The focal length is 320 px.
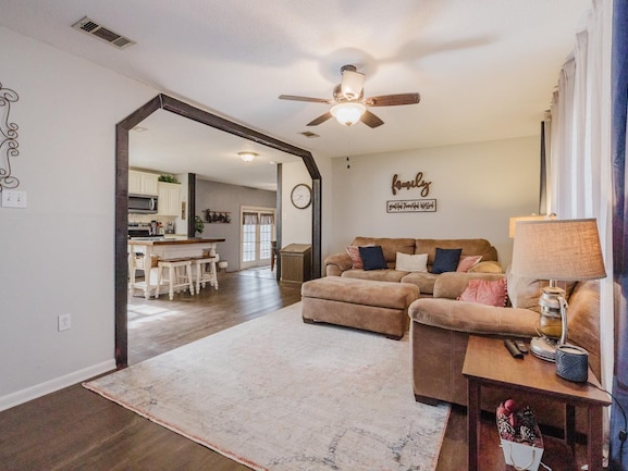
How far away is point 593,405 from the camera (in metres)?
1.15

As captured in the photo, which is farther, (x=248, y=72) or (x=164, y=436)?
(x=248, y=72)

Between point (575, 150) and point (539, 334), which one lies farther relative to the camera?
point (575, 150)

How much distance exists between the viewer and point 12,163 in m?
2.18

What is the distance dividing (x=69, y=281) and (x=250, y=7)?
232 cm

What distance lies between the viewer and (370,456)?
163 cm

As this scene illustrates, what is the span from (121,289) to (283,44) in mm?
2378

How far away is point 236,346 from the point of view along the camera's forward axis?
124 inches

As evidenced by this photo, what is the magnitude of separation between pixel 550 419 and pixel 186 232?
736 cm

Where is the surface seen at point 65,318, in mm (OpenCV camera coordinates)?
(-1848, 617, 2440)

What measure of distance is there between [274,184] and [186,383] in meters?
7.40

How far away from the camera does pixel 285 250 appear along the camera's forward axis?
6652mm

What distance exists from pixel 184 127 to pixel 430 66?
3.26 meters

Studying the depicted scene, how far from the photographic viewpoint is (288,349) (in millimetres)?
3047

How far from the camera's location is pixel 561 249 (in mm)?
1332

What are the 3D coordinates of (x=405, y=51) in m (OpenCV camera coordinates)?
(0.71, -1.43, 2.49)

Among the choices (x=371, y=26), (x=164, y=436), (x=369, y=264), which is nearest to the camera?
(x=164, y=436)

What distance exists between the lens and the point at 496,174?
16.5ft

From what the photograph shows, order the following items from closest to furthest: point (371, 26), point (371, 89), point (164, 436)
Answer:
point (164, 436), point (371, 26), point (371, 89)

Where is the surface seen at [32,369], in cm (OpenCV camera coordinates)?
(-194, 92, 226)

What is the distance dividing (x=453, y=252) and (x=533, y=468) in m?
3.62

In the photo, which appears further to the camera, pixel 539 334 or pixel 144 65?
pixel 144 65

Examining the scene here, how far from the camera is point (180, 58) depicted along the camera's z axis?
2.62 metres
